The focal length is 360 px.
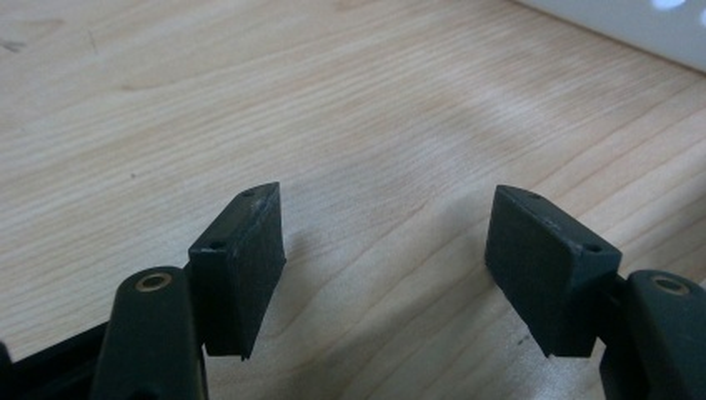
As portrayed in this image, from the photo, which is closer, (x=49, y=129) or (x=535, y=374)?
(x=535, y=374)

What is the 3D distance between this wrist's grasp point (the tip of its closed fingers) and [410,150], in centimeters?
2.6

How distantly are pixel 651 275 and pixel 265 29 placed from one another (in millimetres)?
146

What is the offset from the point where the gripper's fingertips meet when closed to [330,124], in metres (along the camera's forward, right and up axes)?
(0.014, -0.018, 0.033)

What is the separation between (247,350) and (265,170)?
64mm

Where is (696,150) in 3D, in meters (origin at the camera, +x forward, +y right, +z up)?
(0.116, 0.112, 0.016)

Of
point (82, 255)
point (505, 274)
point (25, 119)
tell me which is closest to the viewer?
point (505, 274)

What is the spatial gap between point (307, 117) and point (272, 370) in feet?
0.269

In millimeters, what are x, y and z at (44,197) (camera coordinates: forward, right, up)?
(121, -104, 1)

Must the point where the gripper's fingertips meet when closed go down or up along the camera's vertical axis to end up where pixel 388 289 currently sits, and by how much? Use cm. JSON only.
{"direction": "down", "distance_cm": 1.9}

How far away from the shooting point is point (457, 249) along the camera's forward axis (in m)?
0.108

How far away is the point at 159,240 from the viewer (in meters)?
0.113

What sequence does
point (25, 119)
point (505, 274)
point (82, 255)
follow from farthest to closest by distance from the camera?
point (25, 119)
point (82, 255)
point (505, 274)

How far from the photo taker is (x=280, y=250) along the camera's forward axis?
10.6cm

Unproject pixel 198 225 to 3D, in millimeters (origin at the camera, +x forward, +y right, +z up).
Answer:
(115, -49, -8)

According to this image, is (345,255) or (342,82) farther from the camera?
(342,82)

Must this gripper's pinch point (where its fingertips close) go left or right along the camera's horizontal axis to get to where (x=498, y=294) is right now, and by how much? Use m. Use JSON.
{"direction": "right", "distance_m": 0.031}

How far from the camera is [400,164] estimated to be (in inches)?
4.70

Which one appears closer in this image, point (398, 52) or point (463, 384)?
point (463, 384)

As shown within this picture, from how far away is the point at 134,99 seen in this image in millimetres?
135

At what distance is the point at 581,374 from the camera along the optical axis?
0.302 ft

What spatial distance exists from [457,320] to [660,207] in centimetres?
7.3

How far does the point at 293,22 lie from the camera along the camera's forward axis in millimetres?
146

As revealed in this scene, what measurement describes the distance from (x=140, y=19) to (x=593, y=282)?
0.183 m

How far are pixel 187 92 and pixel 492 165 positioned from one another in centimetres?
11.3

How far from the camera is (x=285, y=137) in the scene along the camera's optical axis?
12.6 cm

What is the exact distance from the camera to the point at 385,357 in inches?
3.84
